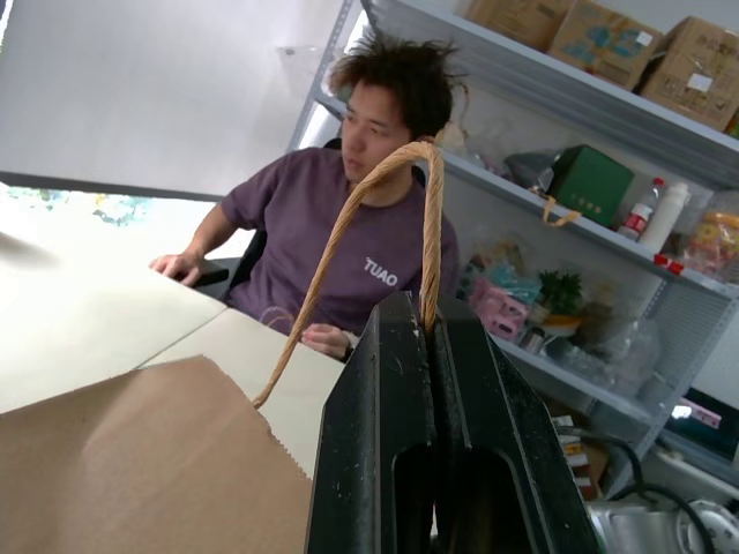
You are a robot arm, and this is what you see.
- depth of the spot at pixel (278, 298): 35.8 in
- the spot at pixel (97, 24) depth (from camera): 33.2 in
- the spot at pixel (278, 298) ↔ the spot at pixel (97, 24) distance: 24.2 in
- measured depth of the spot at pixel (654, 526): 10.7 in
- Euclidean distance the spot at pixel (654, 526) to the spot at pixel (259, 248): 34.1 in
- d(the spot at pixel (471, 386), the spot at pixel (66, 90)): 40.6 in
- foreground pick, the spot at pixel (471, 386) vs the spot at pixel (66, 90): the spot at pixel (471, 386)
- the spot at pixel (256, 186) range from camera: 36.9 in
